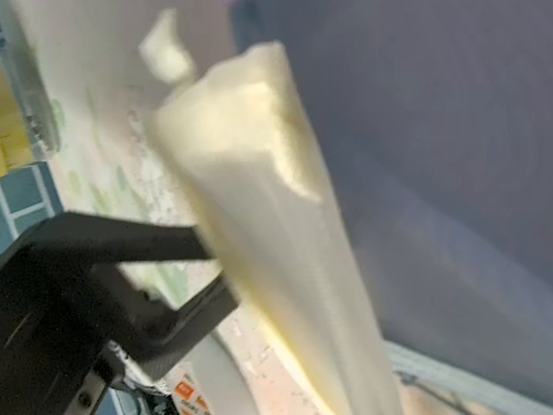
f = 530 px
(1) How far from the camera would you say the spot at (x=132, y=162) is?
Solution: 0.387 m or so.
(2) Checking: how far is the spot at (x=478, y=374) from my camera right now?
Solution: I'd say 0.166 m.
(3) depth of the spot at (x=21, y=388)
Solution: 0.171 m from the camera.
(4) Along the viewing direction, how far away is the spot at (x=103, y=295)?
Solution: Roughly 0.185 m from the viewpoint.
(5) What's the camera's distance to the spot at (x=401, y=66)?
Solution: 0.142 m from the camera.
(6) I want to know how far the spot at (x=406, y=36) is from the camera.
Solution: It's 0.136 m away.
